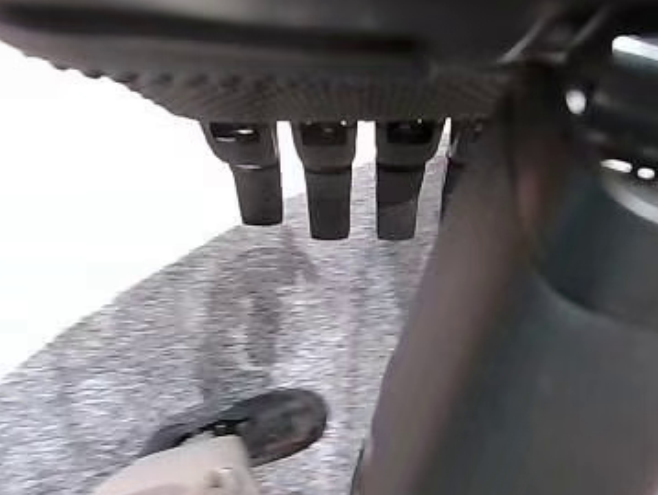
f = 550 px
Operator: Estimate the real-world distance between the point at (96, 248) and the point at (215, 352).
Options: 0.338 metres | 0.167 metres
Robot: 0.167 metres
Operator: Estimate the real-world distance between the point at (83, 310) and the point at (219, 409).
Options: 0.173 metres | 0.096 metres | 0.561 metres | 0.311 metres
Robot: 0.173 metres
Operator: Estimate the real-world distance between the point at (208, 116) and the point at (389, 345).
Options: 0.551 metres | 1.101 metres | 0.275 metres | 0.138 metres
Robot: 0.551 metres
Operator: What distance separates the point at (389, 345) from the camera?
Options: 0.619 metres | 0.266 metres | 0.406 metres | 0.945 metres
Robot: 0.619 metres
